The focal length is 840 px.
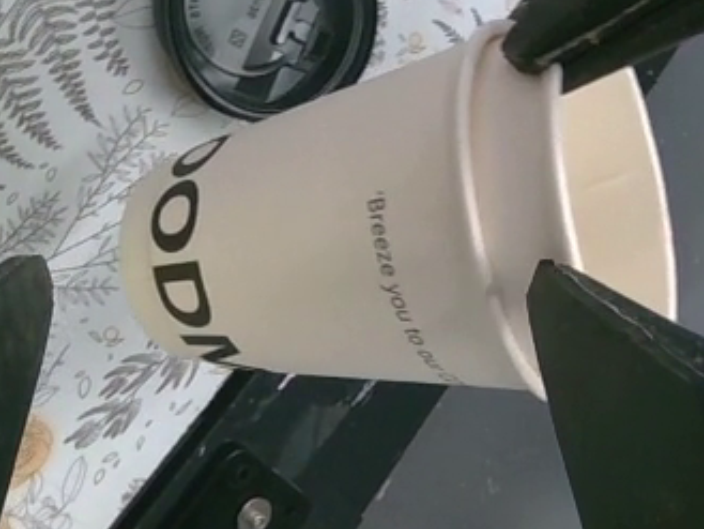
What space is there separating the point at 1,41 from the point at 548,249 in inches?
8.61

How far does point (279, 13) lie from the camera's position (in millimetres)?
334

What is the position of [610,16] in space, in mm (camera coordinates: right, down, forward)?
(45, -43, 145)

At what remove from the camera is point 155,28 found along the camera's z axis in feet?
1.041

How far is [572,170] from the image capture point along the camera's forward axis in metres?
0.221

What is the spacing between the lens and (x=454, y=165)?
6.28 inches

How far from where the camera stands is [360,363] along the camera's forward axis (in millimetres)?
197

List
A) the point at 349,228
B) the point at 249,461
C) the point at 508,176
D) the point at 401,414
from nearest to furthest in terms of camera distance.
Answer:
the point at 508,176 < the point at 349,228 < the point at 249,461 < the point at 401,414

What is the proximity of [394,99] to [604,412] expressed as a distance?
85 millimetres

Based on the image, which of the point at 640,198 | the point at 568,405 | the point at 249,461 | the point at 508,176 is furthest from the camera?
the point at 249,461

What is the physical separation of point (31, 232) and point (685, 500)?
10.54 inches

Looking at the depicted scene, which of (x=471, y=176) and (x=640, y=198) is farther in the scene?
(x=640, y=198)

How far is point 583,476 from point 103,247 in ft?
0.802

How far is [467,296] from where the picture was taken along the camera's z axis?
16.5cm

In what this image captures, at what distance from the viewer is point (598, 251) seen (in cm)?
22.1

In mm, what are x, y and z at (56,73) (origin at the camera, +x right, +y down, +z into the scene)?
(-109, -70, 299)

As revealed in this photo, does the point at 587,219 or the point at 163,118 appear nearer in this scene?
the point at 587,219

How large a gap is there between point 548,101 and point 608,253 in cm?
7.6

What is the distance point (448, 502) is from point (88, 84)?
33.8 centimetres

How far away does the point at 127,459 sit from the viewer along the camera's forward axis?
36.5cm

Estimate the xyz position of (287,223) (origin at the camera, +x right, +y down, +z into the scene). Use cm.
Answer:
(-1.4, -0.9, 18.9)

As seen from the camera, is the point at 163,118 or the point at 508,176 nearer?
the point at 508,176

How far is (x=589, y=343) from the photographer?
0.125 m
